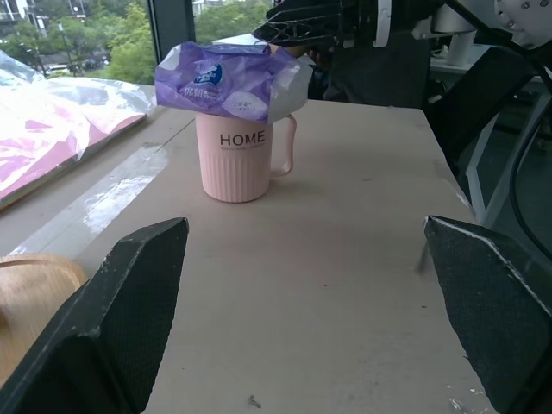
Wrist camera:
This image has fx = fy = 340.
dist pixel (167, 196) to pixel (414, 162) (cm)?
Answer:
Best guess: 31.3 cm.
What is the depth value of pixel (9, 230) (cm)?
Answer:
It's roughly 32.0 cm from the lens.
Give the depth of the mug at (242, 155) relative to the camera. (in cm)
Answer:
The mug at (242, 155) sits about 33.2 cm away.
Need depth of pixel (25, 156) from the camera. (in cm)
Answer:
The camera is 42.8 cm from pixel (25, 156).
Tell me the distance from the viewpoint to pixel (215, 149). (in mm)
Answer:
Estimated at 329 mm.
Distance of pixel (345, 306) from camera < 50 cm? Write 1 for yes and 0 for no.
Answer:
1
